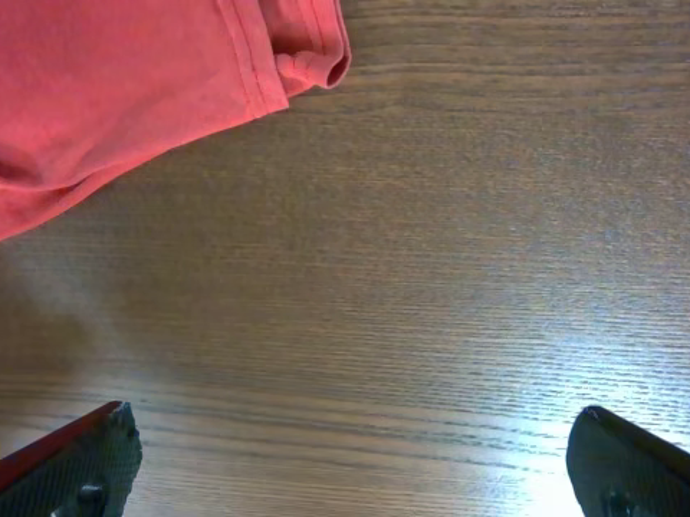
Compared with the jaws, is the red fabric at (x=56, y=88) on the left or the right? Tell me briefly.
=> Left for the red fabric.
Find the depth of the red fabric. (in centimeters) Tell me briefly.
=> Looks like 19.7cm.
